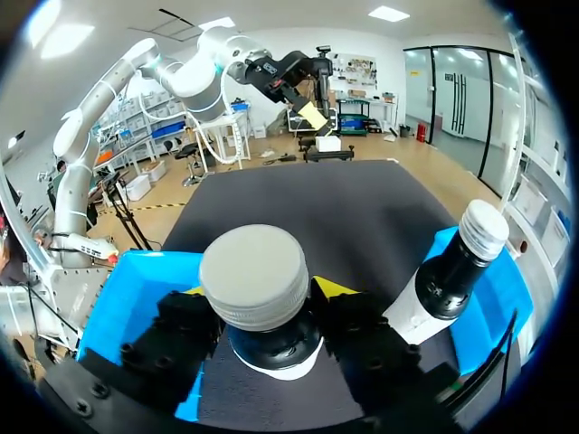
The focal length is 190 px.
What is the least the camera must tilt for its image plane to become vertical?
38°
